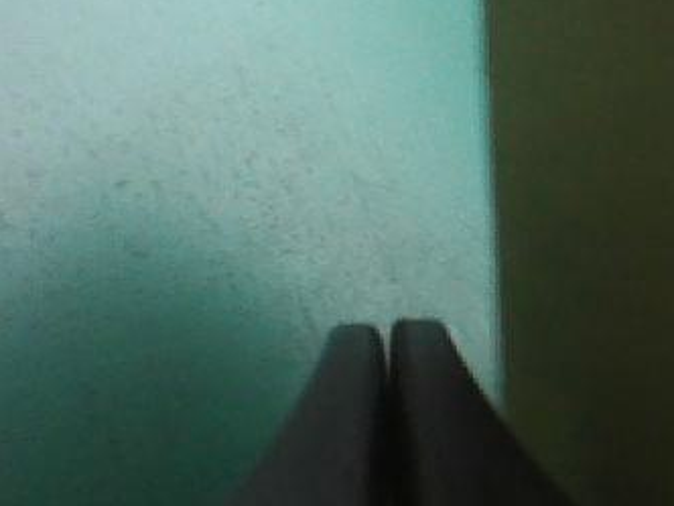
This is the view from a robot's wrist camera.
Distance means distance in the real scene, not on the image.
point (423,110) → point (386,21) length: 5.2 centimeters.
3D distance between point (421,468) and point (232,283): 31.6 centimeters.
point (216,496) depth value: 36.5 centimeters.
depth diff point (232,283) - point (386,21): -11.6 centimeters.
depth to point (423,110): 50.9 centimeters.
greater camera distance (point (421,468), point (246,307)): Point (246,307).
